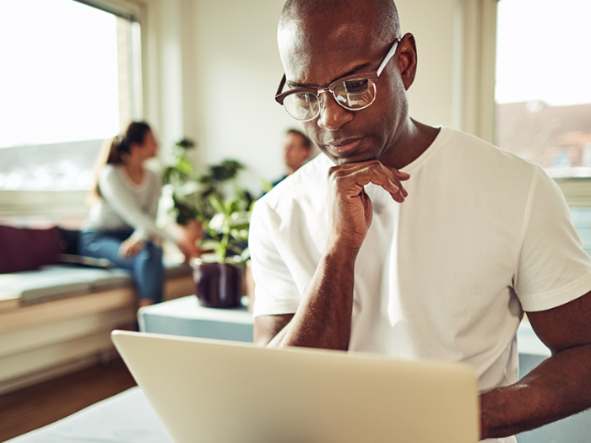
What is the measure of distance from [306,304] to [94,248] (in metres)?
2.89

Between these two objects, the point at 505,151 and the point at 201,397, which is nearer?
the point at 201,397

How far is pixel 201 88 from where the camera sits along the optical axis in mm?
4854

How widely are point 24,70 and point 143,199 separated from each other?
3.97 ft

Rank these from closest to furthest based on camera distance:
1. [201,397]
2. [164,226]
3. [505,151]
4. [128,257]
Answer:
[201,397]
[505,151]
[128,257]
[164,226]

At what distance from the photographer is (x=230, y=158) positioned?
4.72 m

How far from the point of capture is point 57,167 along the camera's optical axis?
12.6ft

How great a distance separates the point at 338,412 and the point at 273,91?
4.23m

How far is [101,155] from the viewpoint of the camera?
360 centimetres

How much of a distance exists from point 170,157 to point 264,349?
4.49 meters

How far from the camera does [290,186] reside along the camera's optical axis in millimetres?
1077

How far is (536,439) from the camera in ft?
3.82

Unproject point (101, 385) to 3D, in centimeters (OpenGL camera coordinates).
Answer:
(-111, -94, -297)

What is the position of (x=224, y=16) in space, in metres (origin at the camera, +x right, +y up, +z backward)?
(-0.64, 1.82, -4.68)

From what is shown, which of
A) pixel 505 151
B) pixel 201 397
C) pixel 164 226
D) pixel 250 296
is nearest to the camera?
pixel 201 397

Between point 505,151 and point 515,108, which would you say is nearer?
point 505,151

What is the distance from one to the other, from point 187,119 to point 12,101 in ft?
5.34

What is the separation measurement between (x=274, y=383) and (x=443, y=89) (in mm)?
3688

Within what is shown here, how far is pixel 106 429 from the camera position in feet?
3.52

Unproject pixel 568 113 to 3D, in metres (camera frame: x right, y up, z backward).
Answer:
(1.88, 0.75, -3.73)

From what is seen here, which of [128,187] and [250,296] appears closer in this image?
[250,296]

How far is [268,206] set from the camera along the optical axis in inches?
42.0

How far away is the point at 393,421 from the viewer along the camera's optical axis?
1.58 ft
